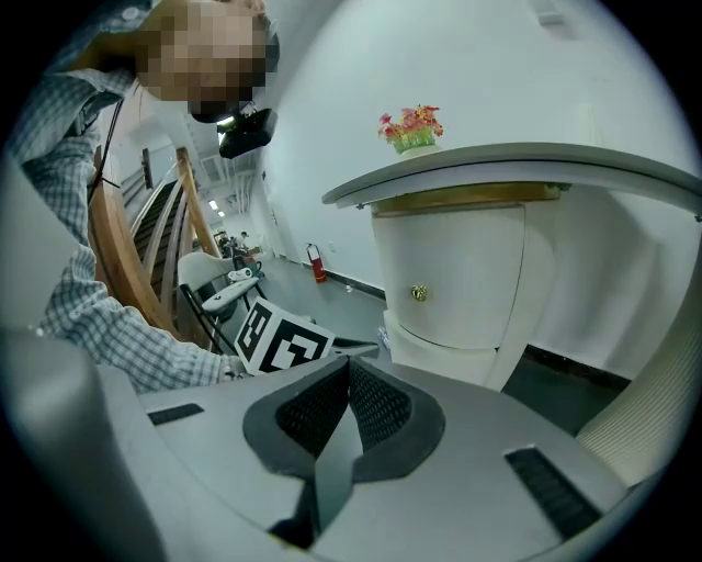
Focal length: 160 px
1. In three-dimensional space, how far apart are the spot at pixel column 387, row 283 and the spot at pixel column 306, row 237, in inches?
78.1in
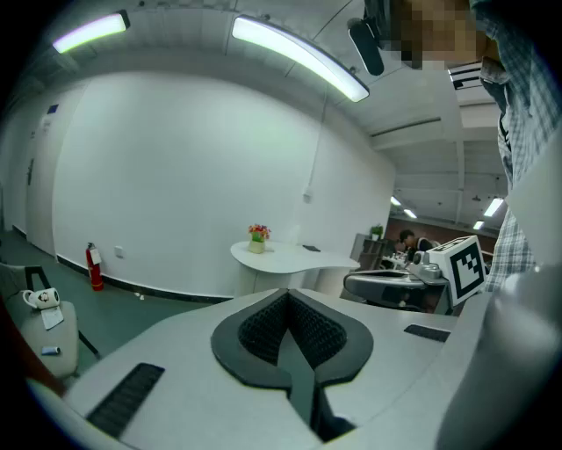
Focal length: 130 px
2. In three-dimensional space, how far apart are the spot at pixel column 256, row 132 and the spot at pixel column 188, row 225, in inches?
40.3in
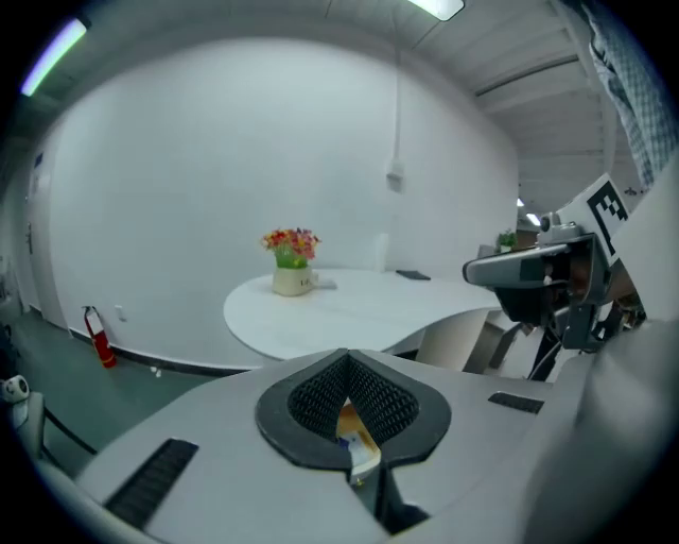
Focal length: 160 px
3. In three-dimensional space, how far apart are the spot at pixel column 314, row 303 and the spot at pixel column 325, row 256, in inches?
16.5in
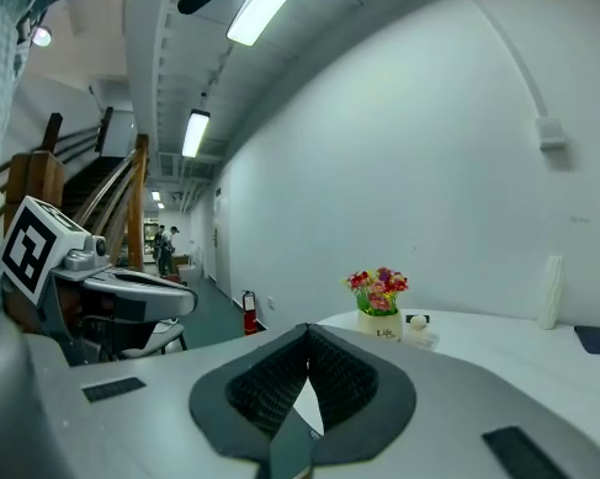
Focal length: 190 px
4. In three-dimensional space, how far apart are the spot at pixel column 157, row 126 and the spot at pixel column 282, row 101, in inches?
78.5in
